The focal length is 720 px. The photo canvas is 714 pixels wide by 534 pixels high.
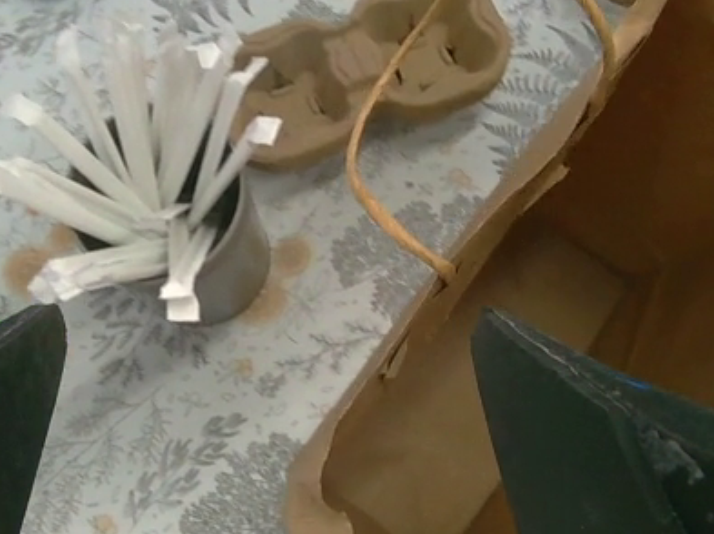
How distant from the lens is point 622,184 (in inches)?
17.07

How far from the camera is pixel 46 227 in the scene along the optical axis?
1.759 ft

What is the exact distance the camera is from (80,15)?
58.1 centimetres

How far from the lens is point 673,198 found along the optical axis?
1.355ft

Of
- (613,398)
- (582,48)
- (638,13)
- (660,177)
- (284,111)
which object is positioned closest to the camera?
(613,398)

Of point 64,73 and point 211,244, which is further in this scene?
point 211,244

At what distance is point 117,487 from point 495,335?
0.427 m

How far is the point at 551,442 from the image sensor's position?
0.114 meters

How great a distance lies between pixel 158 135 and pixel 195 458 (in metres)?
0.233

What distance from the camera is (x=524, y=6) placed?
0.597 m

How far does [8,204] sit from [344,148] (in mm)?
272

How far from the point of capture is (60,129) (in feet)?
1.203

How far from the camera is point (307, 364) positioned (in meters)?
0.521

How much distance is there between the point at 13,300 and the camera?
0.522m

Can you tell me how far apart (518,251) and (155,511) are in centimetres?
32.3

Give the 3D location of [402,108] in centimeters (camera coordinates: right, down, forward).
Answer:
(3.1, -11.2, 50.4)

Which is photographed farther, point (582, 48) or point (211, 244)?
point (582, 48)

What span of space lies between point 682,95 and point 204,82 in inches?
8.96

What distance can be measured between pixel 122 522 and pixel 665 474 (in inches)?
18.81

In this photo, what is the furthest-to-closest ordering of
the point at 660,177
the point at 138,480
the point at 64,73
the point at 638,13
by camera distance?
1. the point at 138,480
2. the point at 660,177
3. the point at 64,73
4. the point at 638,13

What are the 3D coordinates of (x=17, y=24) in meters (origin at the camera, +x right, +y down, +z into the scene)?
(-0.293, -0.210, 0.578)

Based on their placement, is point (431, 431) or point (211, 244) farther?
point (431, 431)

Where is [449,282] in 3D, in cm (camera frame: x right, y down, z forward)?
(2.9, 0.5, 23.4)
